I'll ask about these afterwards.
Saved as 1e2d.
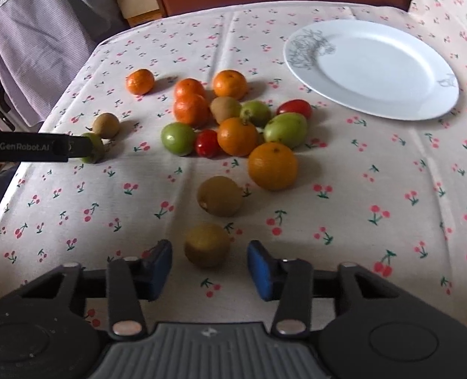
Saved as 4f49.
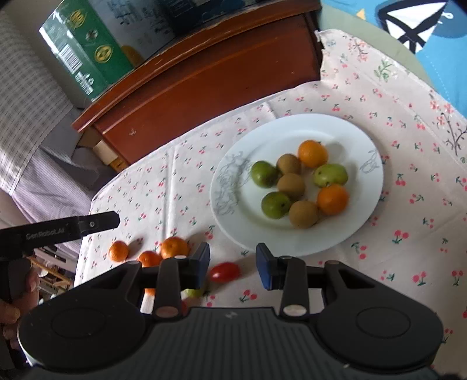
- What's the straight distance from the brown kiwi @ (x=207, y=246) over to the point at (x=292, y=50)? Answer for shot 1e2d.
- 0.235 m
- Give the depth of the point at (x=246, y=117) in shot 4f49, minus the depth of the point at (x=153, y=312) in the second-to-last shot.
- 0.199 m
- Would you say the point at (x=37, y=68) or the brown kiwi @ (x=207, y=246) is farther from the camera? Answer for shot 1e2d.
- the point at (x=37, y=68)
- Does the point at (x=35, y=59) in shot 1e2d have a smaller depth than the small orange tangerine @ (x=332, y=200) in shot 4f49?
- no
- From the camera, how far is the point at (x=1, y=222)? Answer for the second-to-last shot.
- 0.219 m
